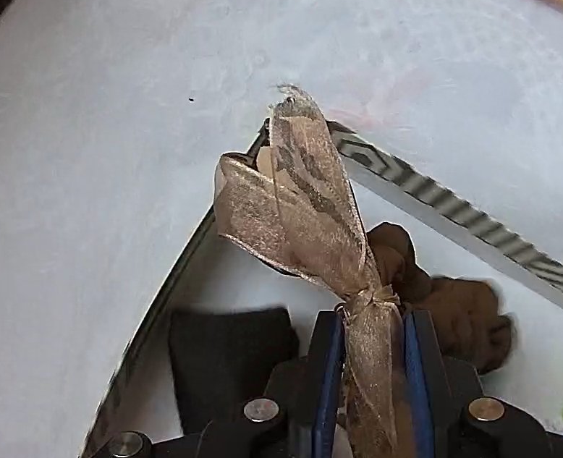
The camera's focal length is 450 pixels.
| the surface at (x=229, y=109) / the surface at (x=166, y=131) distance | 3.3 centimetres |
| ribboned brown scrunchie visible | yes |
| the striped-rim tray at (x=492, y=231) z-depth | 19.5 centimetres |
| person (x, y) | person not found |
